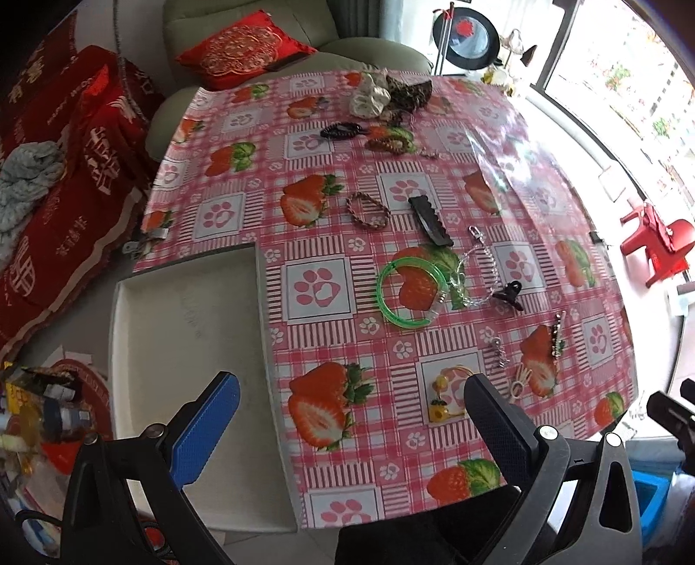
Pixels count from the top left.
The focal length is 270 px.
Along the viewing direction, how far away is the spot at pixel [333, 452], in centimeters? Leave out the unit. 22.8
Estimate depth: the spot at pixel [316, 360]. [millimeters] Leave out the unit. 257
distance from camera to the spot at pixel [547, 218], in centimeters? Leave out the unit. 32.2
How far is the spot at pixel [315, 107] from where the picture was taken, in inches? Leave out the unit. 15.8
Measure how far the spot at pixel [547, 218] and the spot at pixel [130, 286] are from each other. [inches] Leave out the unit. 23.8
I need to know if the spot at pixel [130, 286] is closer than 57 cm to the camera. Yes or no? Yes.
